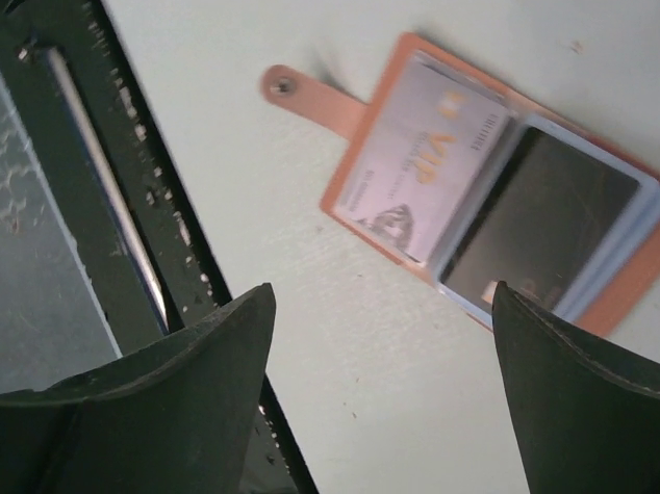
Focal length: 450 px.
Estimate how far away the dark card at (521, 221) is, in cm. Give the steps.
Real size ~ 5.2 cm
Edge pixels: (485, 200), (586, 260)
Size in pixels = sqrt((586 - 485)**2 + (260 - 200)**2) = 117 px
Distance = focal length * real size / size in pixels = 450 * 5.2 / 117 = 20.0 cm
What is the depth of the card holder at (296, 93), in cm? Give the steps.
Real size ~ 10.1 cm
Edge pixels: (415, 275), (517, 92)
Size in pixels = sqrt((517 - 415)**2 + (275 - 92)**2) = 210 px
Distance = focal length * real size / size in pixels = 450 * 10.1 / 210 = 21.6 cm
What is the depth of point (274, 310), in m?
0.148
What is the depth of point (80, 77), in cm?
32.6
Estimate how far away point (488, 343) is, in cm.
23.5
